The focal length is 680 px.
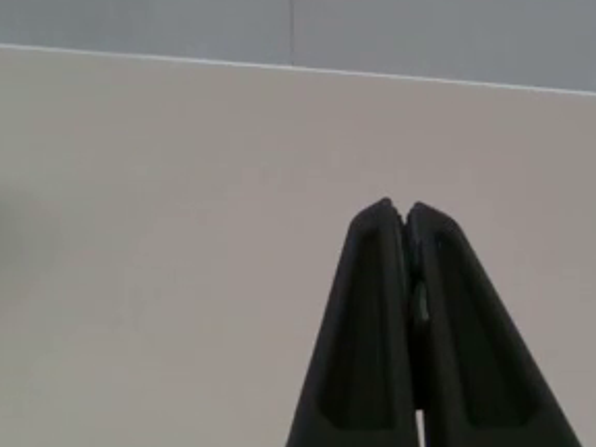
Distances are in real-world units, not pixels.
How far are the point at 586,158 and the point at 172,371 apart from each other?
1.277ft

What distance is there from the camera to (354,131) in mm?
602

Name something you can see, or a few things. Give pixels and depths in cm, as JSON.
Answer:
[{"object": "beige counter", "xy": [112, 284], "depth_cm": 45.7}]

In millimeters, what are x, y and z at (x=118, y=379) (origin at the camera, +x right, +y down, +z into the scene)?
(-103, 90, 397)

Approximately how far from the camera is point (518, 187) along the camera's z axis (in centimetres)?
53.5

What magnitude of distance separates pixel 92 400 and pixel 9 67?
458 millimetres

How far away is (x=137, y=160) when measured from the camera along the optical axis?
0.57 metres

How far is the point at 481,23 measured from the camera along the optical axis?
0.77 metres

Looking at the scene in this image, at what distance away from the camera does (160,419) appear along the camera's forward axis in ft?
1.23

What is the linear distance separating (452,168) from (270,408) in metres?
0.27

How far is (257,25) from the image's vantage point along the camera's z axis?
2.715 feet

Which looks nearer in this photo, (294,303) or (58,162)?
(294,303)

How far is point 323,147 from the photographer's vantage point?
0.58 meters

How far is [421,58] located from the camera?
0.78 meters

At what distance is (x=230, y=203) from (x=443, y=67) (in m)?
0.38

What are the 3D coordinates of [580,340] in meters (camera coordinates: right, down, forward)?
(0.176, 0.073, 0.409)

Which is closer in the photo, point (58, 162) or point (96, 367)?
point (96, 367)

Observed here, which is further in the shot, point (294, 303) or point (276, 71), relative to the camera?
point (276, 71)
